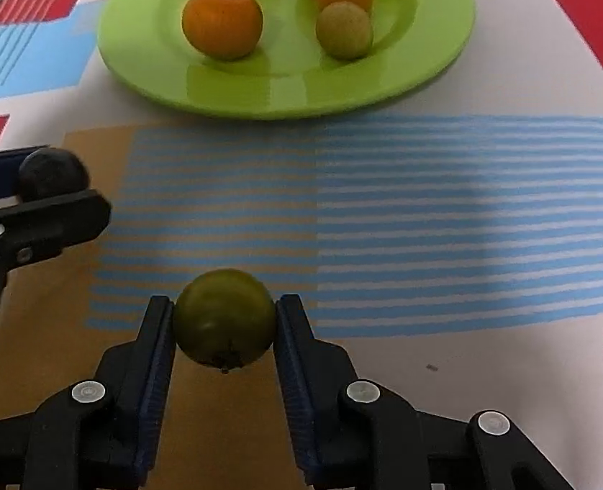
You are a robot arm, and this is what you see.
Q1. What's the depth of the surface at 577,362 in this frame?
[a] 9.1 inches
[b] 5.4 inches
A1. b

Q2. How far away from the viewer does the green fruit seen at 225,328 sit?
[a] 4.1 inches
[b] 2.5 inches
A2. a

Q3. distance from camera to the surface at 125,3?
[a] 4.7 inches
[b] 8.9 inches
A3. b

Q4. Quick one: depth of the surface at 520,278?
[a] 3.9 inches
[b] 9.3 inches
[c] 6.0 inches
A4. c

Q5. Camera-to-surface at 386,406 range?
[a] 6.6 inches
[b] 3.0 inches
[c] 14.1 inches
A5. b

Q6. How far away does the surface at 326,203 sit from the point where this was shot?
[a] 6.8 inches
[b] 4.2 inches
[c] 10.9 inches
[d] 17.4 inches
A6. a

Q7. How far back from the lens is the surface at 14,109?
[a] 8.4 inches
[b] 4.7 inches
A7. a

Q8. How far into the scene is the surface at 250,82, counting from the camera?
[a] 7.5 inches
[b] 12.8 inches
A8. a

